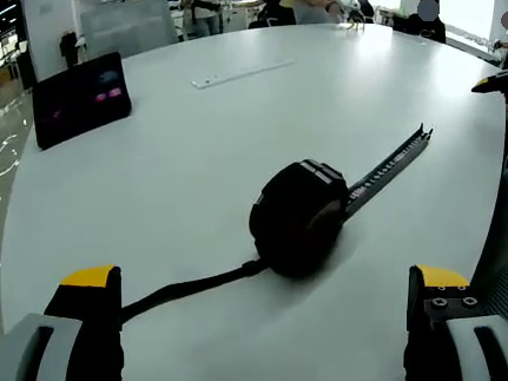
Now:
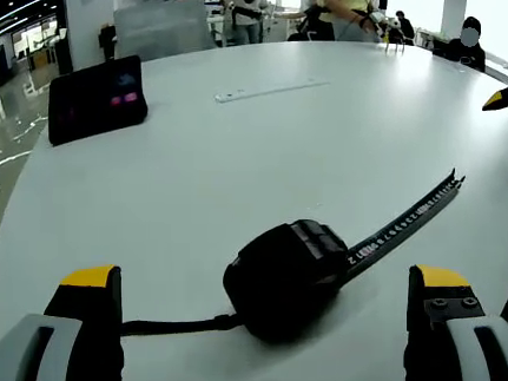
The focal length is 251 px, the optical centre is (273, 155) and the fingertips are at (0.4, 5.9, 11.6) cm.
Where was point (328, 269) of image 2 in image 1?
[334, 195]
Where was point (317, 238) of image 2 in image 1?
[322, 170]
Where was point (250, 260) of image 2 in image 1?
[273, 194]
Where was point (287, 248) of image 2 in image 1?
[301, 179]
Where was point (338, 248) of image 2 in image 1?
[340, 177]
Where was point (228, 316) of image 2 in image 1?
[254, 262]
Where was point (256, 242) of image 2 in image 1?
[274, 179]
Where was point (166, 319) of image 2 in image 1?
[198, 277]
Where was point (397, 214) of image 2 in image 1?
[378, 163]
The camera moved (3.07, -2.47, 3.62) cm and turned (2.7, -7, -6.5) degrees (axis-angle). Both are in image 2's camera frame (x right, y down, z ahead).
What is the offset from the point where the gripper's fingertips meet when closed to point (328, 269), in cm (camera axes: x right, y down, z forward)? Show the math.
Same point in image 1: (334, 195)
Lens distortion: too large to triangulate
Depth ≈ 13.2 cm
Right of the camera ≈ 3.2 cm
Down from the camera ≈ 6.6 cm
Offset = (right, down, depth) - fingertips = (3.2, 6.6, 13.2) - (0.4, 5.9, 11.6) = (2.8, 0.7, 1.6) cm
If I closed now, would that point be between the fingertips? no
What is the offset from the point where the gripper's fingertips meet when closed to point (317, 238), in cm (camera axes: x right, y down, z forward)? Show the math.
Same point in image 1: (322, 170)
Lens distortion: too large to triangulate
Depth ≈ 14.2 cm
Right of the camera ≈ 2.7 cm
Down from the camera ≈ 5.0 cm
Offset = (right, down, depth) - fingertips = (2.7, 5.0, 14.2) - (0.4, 5.9, 11.6) = (2.3, -0.9, 2.6) cm
If I closed now, would that point be between the fingertips? no
